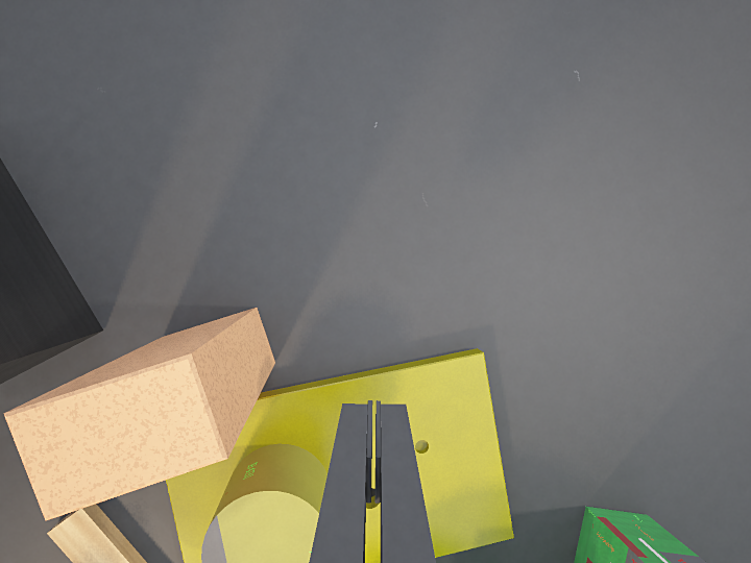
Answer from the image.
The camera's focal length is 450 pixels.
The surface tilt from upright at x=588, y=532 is 0°.
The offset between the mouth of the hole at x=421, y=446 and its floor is 0.3 centimeters.
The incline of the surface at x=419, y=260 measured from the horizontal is 0°.
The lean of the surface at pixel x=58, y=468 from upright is 90°.
